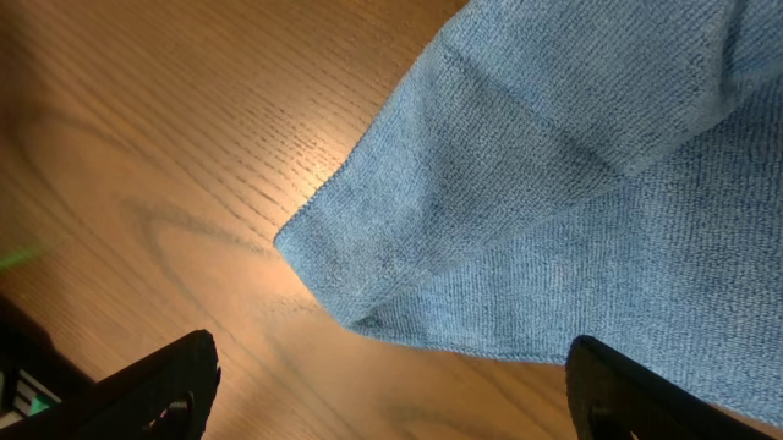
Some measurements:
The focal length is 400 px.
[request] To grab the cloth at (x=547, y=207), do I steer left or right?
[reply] Right, judging by the image.
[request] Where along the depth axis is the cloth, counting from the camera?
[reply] Roughly 15.4 cm from the viewpoint.
